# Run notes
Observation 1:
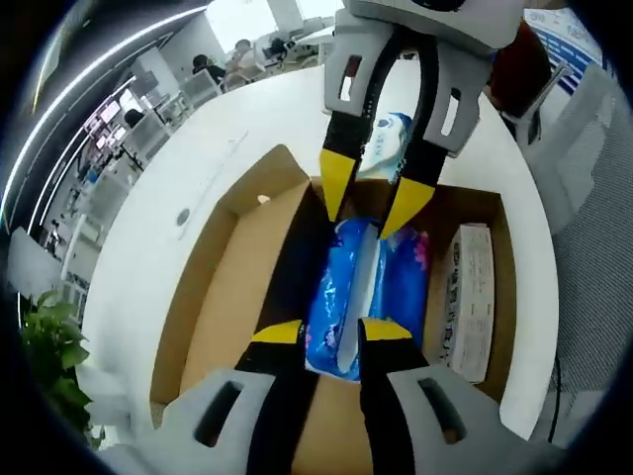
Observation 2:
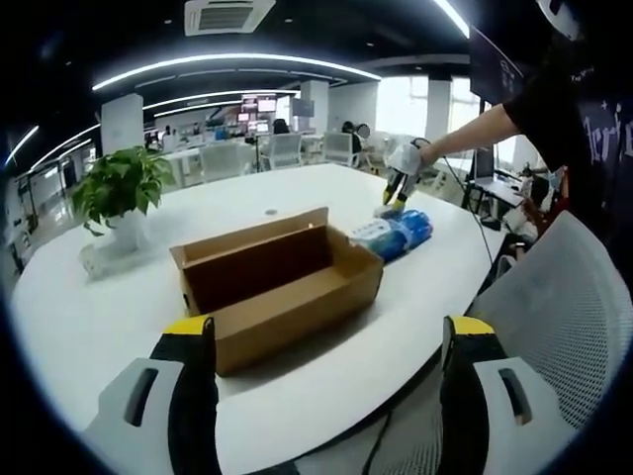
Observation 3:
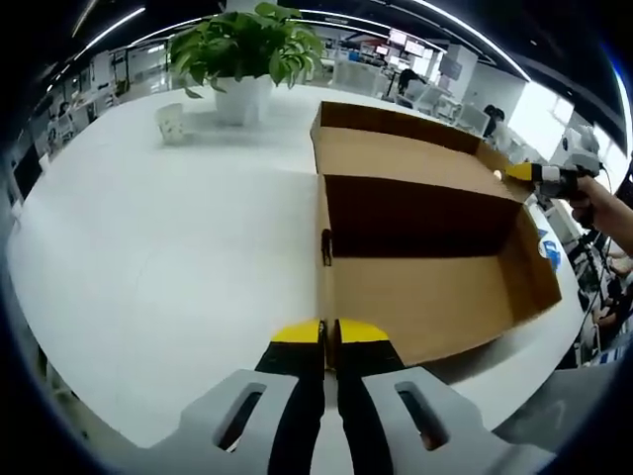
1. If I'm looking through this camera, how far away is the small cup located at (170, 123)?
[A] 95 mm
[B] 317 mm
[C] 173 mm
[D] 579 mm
[B]
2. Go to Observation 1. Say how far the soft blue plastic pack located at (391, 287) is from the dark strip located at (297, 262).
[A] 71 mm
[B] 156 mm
[A]
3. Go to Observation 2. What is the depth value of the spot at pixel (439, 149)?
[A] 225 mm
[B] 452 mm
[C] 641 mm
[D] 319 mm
[B]
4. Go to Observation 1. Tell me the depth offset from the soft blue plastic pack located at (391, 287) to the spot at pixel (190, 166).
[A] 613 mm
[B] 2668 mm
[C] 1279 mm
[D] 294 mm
[D]
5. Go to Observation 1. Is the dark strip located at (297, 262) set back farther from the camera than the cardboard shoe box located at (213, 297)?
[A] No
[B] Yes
[A]
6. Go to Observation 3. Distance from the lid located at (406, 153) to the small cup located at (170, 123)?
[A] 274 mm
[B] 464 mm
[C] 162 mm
[B]
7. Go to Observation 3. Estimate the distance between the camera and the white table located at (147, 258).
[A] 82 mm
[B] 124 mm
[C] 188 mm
[C]
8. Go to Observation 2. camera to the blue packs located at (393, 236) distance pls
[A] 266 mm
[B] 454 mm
[B]
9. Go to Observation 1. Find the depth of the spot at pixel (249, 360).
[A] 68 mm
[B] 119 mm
[A]
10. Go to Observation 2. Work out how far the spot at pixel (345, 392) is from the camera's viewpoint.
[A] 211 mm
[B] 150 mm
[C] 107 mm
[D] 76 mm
[A]
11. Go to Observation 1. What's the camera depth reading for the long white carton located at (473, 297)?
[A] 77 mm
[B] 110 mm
[B]
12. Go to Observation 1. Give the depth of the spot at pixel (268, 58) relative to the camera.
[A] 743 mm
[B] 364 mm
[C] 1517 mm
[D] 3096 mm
[D]
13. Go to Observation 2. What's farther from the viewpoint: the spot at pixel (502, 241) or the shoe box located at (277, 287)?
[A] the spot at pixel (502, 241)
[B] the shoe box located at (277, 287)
[A]
